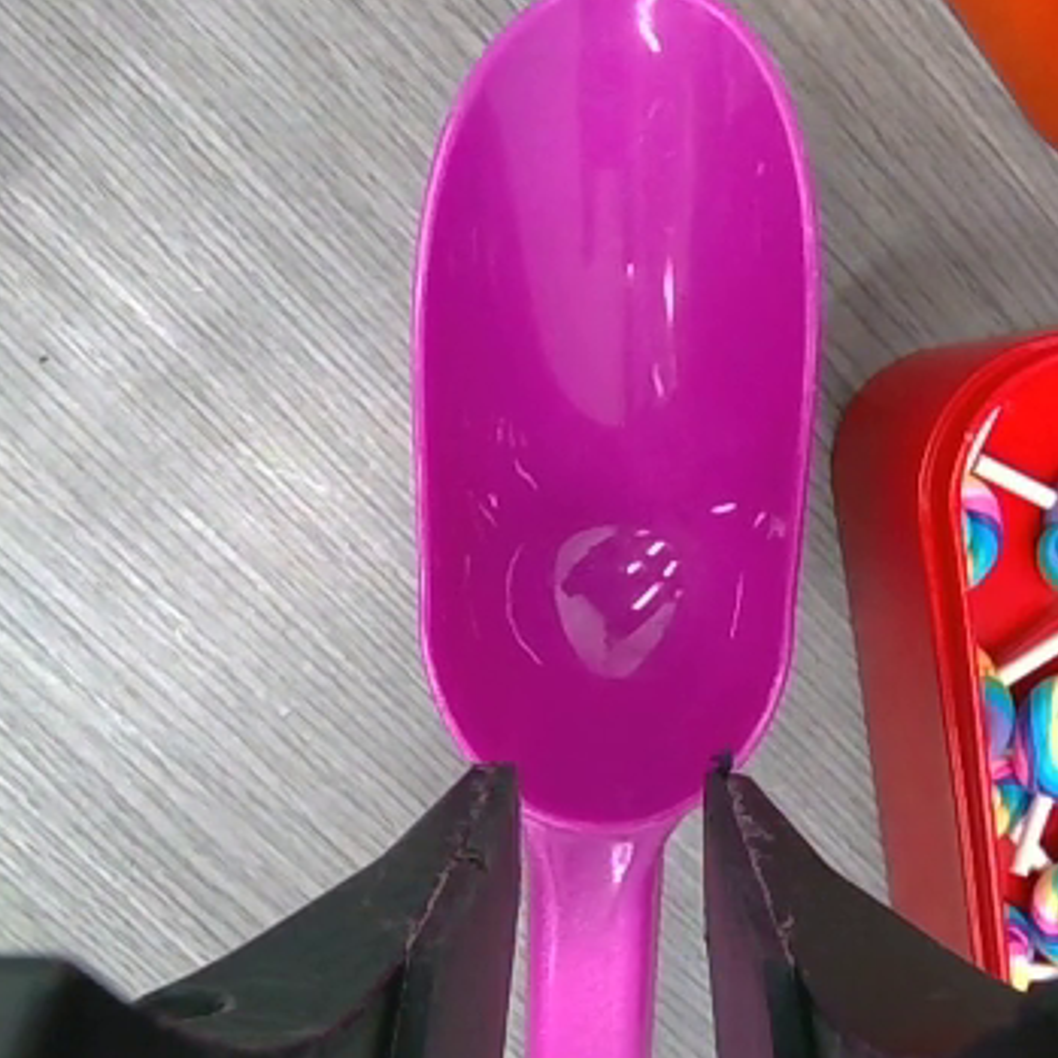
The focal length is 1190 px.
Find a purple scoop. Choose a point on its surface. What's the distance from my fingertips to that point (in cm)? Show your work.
Where the fingertips would meet: at (609, 806), depth ~ 14.9 cm
Purple scoop: at (619, 334), depth ~ 17.1 cm
Forward = object depth - fingertip depth = 17.1 - 14.9 = 2.2 cm
Right of the fingertips ~ 0.1 cm
Down from the fingertips ~ -6.5 cm
Straight-line distance = sqrt(forward**2 + right**2 + down**2) = sqrt(2.2**2 + 0.1**2 + (-6.5)**2) = 6.9 cm
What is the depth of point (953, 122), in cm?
20.9
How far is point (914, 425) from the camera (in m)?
0.177
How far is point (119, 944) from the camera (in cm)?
23.1
